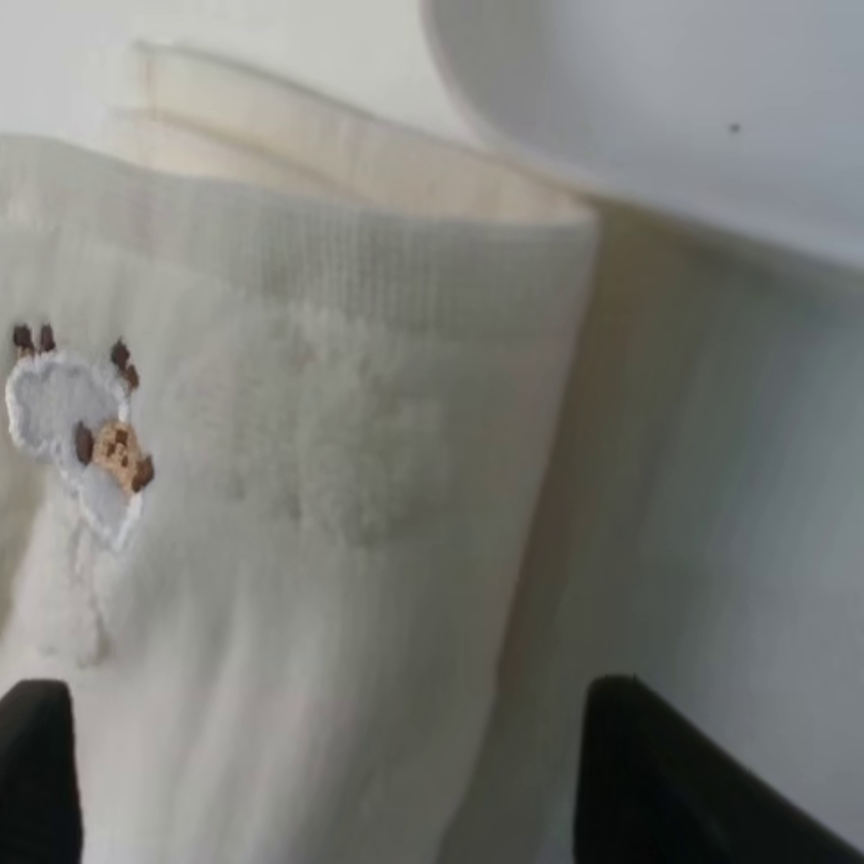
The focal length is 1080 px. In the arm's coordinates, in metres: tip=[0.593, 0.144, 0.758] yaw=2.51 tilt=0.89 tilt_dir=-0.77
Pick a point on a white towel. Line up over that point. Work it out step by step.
White towel: pixel (274, 657)
Going straight down, the gripper lands at: (588, 600)
Offset right in the image ≈ -0.028 m
Offset up in the image ≈ -0.009 m
Image right, in the arm's axes = (cos(yaw), sin(yaw)) = (cos(2.51), sin(2.51)) = (-0.807, 0.590)
Image up, in the arm's axes = (-sin(yaw), cos(yaw)) = (-0.590, -0.807)
Move = offset right × image right + offset up × image up = -0.028 × (-0.807, 0.590) + (-0.009) × (-0.590, -0.807) = (0.028, -0.009) m
Goal = tip + move = (0.593, 0.144) + (0.028, -0.009) = (0.621, 0.135) m
Length of the move = √(0.028² + (-0.009)²) = 0.029 m
Lined up already (within 0.02 m)? 0.029 ≥ 0.02, so no
